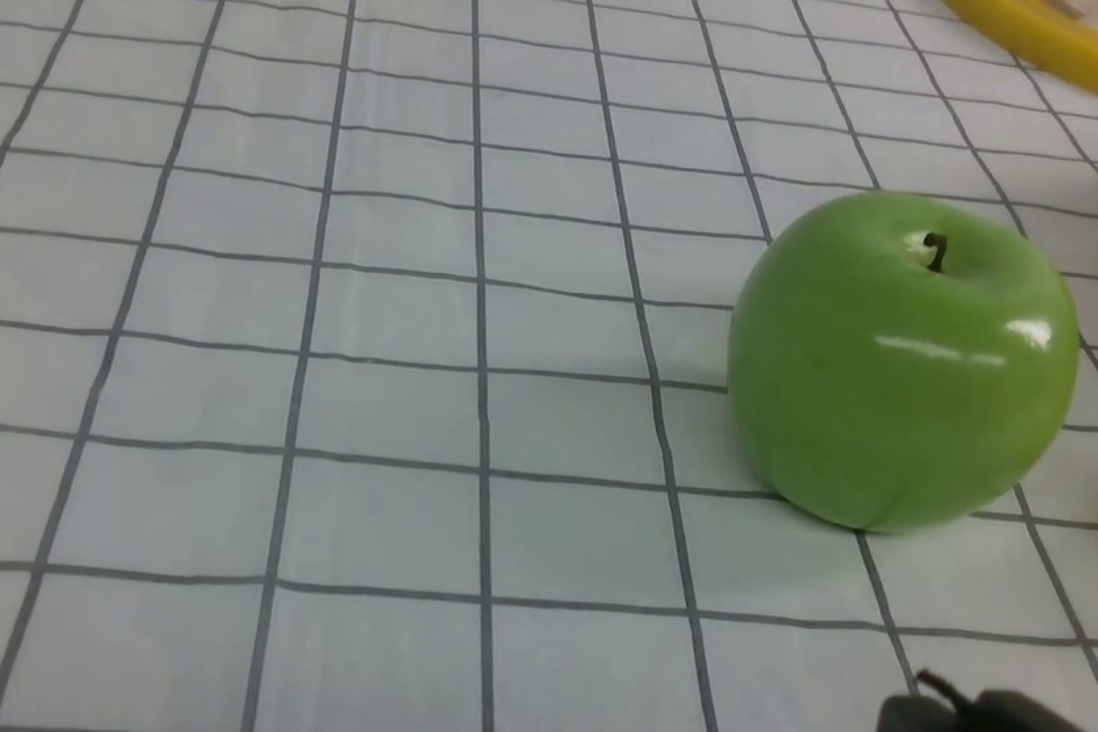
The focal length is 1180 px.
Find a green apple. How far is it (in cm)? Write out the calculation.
Location: (904, 316)
Edges: (736, 305), (1057, 428)
Apparent span = √((1057 - 736)² + (428 - 305)²) = 344 px
Actual span ≈ 7.7 cm
Distance from the camera = focal length × actual span / apparent span = 1180 × 7.7 / 344 = 26.4 cm
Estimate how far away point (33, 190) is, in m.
0.351
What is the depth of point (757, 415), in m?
0.284
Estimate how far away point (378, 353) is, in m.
0.322
